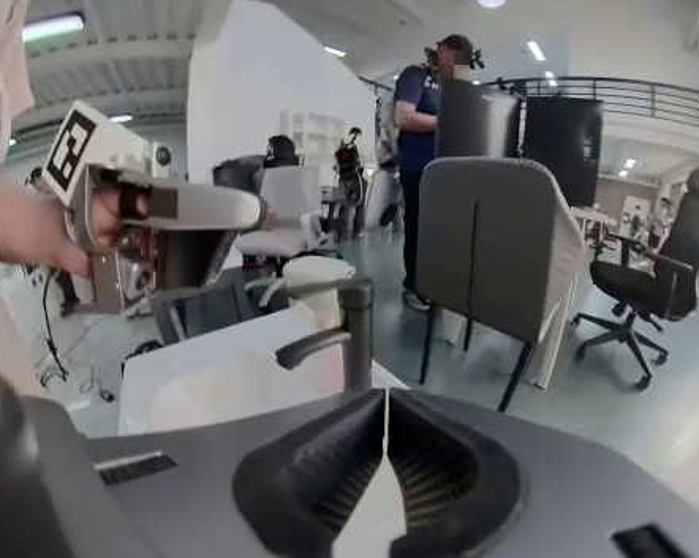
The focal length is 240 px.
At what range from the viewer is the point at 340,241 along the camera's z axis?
3.125 meters

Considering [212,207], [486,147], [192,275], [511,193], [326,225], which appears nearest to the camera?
[212,207]

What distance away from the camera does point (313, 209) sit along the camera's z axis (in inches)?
63.02

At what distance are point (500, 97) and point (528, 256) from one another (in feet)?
2.746

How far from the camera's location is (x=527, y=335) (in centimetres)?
47.1

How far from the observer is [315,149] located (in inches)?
139.54

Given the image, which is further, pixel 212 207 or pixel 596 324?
pixel 596 324

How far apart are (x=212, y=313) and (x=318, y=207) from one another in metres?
0.990

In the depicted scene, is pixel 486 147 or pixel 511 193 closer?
pixel 511 193

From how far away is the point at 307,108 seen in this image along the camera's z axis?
3247 mm

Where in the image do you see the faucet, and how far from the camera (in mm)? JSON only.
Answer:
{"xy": [337, 335], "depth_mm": 268}

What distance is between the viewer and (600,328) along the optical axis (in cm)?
104.3

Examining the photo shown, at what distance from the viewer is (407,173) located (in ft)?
3.710

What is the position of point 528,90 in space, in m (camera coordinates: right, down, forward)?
(4.156, -4.593, 3.801)

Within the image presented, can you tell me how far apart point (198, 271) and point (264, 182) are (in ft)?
5.583

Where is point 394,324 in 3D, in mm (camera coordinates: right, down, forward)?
(251, 261, 1315)

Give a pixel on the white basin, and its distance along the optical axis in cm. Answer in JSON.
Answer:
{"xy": [215, 377], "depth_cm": 38.0}

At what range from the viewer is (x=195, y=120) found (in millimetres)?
1987

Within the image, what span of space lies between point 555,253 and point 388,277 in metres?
1.614
